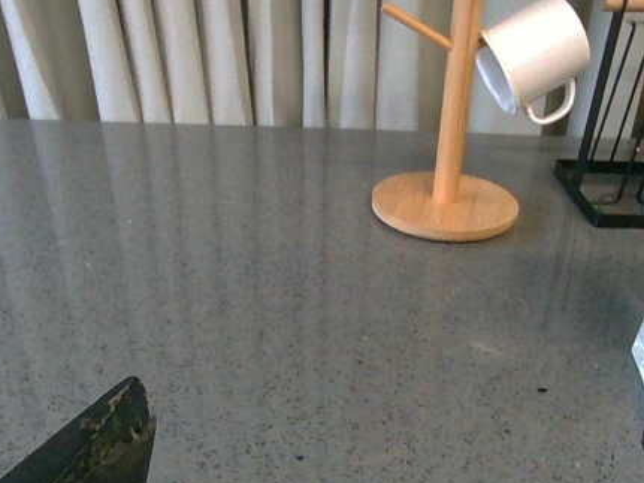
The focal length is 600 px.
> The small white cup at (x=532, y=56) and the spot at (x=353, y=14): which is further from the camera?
The spot at (x=353, y=14)
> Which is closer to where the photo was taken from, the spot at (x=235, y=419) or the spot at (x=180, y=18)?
The spot at (x=235, y=419)
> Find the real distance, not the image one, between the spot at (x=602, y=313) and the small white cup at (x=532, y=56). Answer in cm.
19.2 cm
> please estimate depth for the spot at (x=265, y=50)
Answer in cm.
68.5 cm
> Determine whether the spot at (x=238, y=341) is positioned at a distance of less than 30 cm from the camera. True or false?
False
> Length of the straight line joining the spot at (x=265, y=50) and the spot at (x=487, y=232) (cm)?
35.7 cm
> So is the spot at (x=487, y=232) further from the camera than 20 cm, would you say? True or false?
True
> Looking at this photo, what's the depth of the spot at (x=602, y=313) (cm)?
39.5 cm
